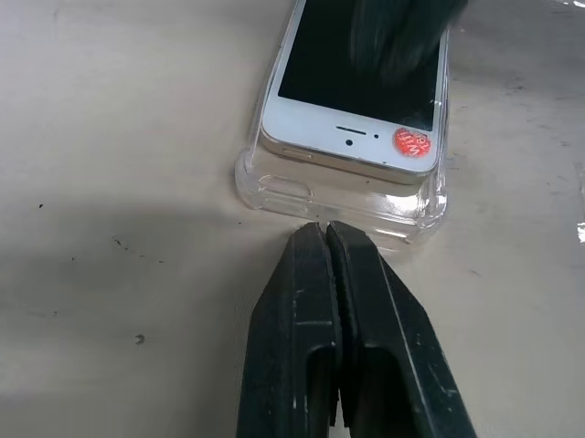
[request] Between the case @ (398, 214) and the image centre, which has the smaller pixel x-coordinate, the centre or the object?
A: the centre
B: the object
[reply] A
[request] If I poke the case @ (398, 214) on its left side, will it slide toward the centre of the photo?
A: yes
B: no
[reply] B
